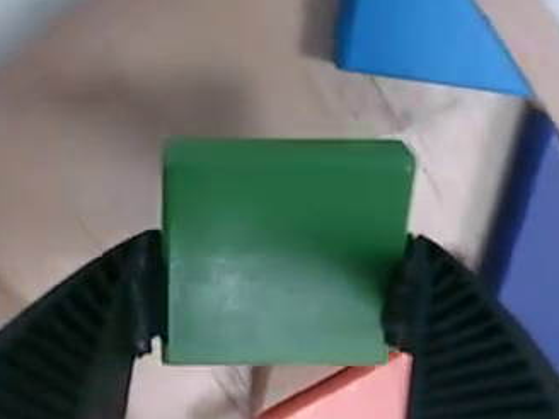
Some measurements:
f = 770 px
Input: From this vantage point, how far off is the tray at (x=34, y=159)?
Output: Estimated at 13.7 cm.
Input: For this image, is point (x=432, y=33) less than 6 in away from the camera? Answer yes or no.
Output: yes
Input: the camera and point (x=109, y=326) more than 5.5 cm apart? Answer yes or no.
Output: yes
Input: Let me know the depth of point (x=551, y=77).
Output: The depth is 13.4 cm.
